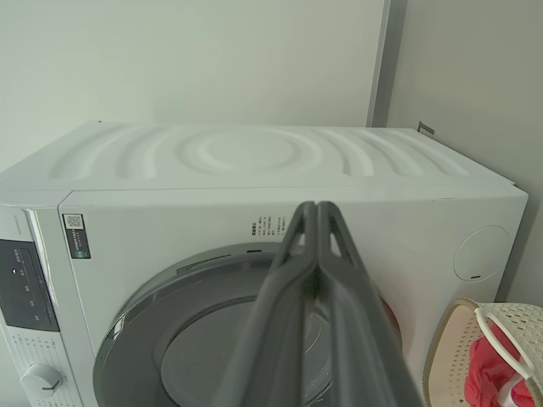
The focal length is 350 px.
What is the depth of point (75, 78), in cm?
93.3
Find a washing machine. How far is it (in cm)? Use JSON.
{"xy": [125, 228], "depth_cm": 46.9}
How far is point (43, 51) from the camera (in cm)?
89.7
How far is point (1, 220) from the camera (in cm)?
48.0
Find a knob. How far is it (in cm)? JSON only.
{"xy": [40, 381], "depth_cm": 58.9}
